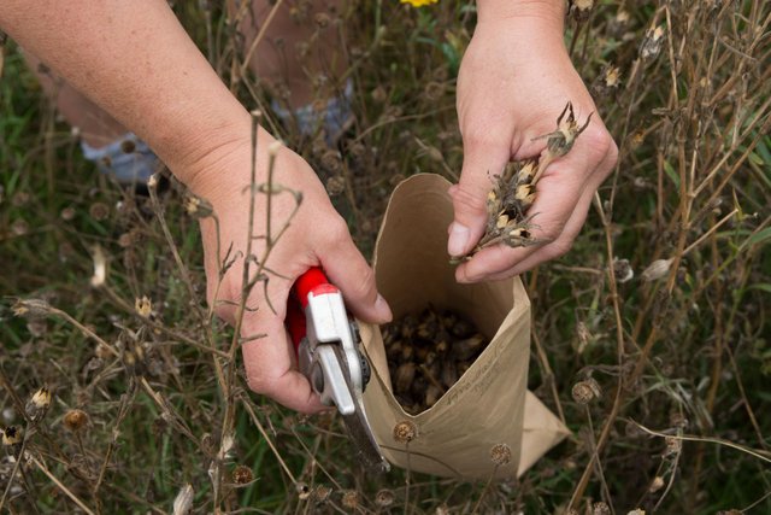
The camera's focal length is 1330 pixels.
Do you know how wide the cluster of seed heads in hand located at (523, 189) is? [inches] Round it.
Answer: 2 inches
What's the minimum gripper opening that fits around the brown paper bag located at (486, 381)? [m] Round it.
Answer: 0.10 meters
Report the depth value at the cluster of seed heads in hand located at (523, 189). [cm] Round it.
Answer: 75 centimeters
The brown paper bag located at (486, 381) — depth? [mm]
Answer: 782 millimeters
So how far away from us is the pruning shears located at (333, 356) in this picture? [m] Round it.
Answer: 0.73 meters
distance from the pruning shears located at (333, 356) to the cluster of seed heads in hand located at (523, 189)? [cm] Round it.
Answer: 14 centimeters
